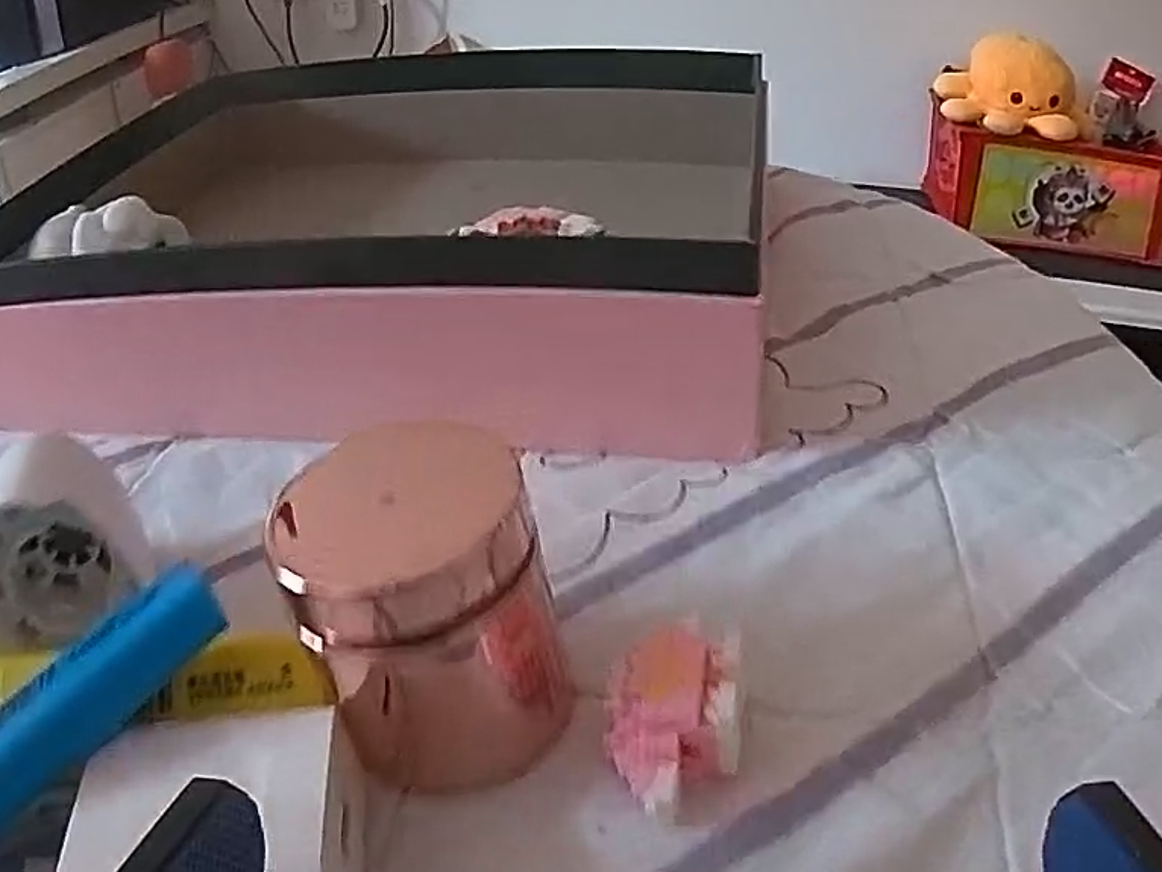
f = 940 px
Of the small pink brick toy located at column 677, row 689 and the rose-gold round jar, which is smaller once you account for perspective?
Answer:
small pink brick toy
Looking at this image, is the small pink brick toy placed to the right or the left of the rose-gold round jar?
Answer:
right
